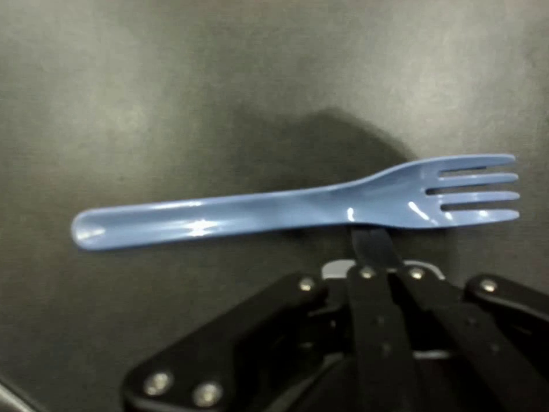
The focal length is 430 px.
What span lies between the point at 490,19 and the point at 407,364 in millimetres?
140

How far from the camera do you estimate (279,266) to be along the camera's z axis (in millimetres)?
179

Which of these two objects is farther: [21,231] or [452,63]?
[21,231]

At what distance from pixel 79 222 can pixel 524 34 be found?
7.64 inches

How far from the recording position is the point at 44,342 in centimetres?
19.4

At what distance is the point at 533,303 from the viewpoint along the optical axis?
108 millimetres

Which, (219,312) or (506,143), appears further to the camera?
(219,312)

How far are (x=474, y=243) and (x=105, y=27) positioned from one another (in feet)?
0.57

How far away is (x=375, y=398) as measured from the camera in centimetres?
7.1

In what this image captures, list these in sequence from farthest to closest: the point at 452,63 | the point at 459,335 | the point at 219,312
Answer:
the point at 219,312 → the point at 452,63 → the point at 459,335

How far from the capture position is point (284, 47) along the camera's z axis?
0.558 feet

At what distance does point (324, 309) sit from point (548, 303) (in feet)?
0.19

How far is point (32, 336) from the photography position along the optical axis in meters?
0.19

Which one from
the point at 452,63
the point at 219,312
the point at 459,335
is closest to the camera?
the point at 459,335

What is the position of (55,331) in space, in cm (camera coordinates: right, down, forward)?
(-9.7, 5.6, 19.3)

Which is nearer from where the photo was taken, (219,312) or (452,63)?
(452,63)

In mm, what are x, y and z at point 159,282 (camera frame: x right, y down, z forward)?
(-50, 33, 186)

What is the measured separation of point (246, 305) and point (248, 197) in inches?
2.72

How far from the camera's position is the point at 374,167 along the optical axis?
170 millimetres

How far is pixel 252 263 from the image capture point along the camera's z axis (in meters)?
0.18

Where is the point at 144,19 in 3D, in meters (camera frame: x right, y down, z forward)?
(-0.052, -0.076, 0.175)

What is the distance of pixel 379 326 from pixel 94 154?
14.3 cm

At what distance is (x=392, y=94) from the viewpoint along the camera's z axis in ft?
0.55
